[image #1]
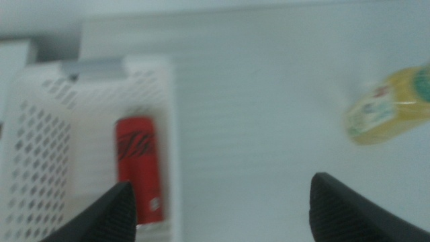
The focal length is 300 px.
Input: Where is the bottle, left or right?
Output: right
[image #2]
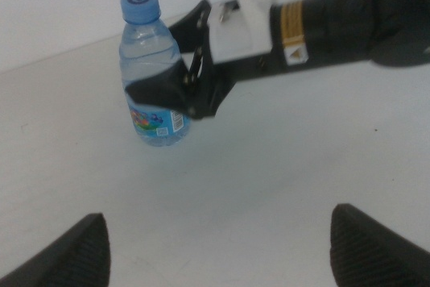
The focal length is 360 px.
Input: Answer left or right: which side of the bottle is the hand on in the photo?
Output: right
